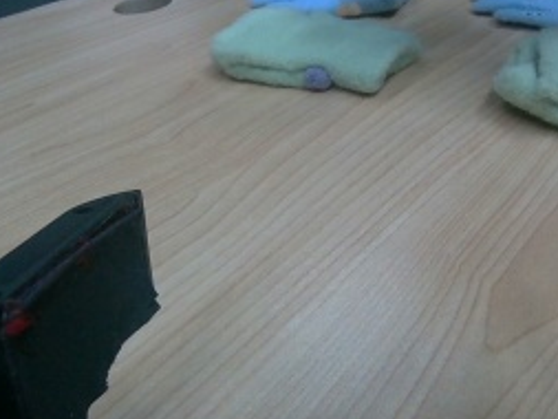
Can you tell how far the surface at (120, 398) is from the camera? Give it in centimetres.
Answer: Maybe 14.3 cm.
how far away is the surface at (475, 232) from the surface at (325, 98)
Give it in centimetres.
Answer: roughly 12.3 cm
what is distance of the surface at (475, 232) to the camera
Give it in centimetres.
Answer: Roughly 17.0 cm.
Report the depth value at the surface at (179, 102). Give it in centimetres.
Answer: I'd estimate 27.6 cm.
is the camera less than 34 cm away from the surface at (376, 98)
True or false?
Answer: true
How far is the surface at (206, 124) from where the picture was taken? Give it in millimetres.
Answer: Close to 254 mm.
